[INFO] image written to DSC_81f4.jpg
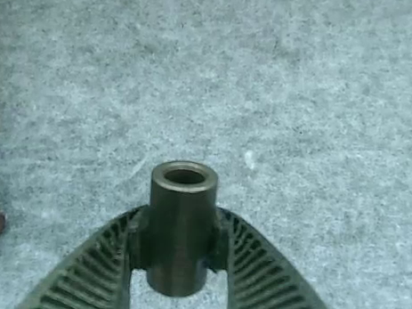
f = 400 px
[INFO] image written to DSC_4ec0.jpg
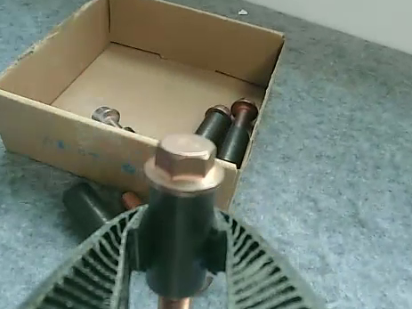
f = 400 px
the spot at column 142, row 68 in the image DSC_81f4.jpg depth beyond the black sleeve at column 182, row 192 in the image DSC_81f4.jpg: 10.5 centimeters
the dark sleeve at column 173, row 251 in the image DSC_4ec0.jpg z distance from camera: 11.0 centimeters
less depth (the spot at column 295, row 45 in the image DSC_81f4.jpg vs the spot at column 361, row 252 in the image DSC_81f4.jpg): the spot at column 361, row 252 in the image DSC_81f4.jpg
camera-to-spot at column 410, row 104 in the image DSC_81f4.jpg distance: 20.3 centimeters
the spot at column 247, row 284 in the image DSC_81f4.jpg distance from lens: 9.3 centimeters
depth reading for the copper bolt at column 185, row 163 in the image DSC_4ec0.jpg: 10.2 centimeters
